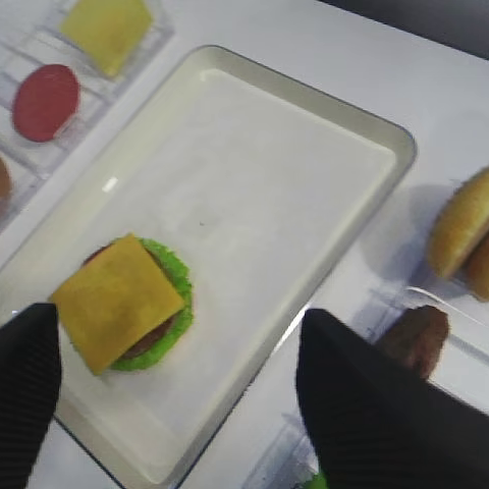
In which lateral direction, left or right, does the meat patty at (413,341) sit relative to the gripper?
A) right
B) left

A

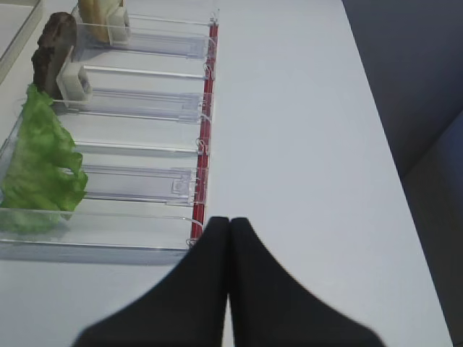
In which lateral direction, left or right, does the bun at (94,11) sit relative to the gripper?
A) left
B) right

A

